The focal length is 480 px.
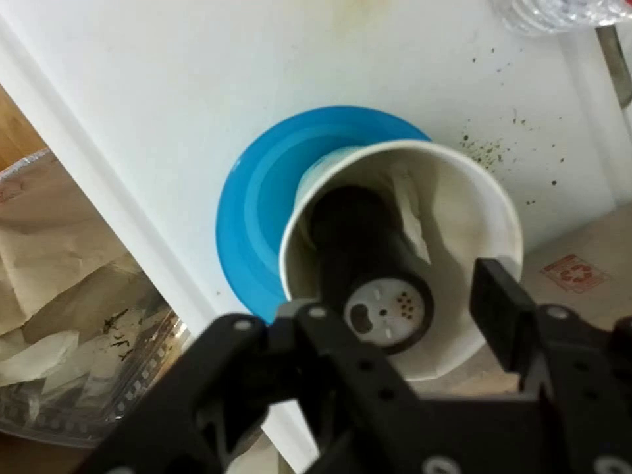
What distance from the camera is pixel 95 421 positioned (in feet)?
1.784

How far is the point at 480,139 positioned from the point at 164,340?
0.426m

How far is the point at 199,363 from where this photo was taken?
10.3cm

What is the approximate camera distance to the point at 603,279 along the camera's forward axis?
25.2 cm

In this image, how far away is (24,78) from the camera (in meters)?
0.246

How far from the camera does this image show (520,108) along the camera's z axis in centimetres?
27.2

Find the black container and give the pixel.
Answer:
(357, 244)

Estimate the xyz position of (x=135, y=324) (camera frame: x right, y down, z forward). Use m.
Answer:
(-0.199, 0.096, 0.534)

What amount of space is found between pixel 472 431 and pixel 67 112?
0.816 feet

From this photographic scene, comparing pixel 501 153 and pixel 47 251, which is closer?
pixel 501 153

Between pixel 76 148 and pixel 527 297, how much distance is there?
0.762 feet

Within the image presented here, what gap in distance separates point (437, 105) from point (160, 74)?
5.82 inches

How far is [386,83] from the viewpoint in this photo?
26.0 centimetres

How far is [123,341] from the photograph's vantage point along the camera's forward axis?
0.528m

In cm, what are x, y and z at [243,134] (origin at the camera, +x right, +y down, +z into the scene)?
(-3.9, -5.5, 26.2)

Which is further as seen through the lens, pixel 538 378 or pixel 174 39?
pixel 174 39

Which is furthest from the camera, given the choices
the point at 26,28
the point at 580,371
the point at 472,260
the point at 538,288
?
the point at 538,288

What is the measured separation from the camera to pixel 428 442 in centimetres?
7.4
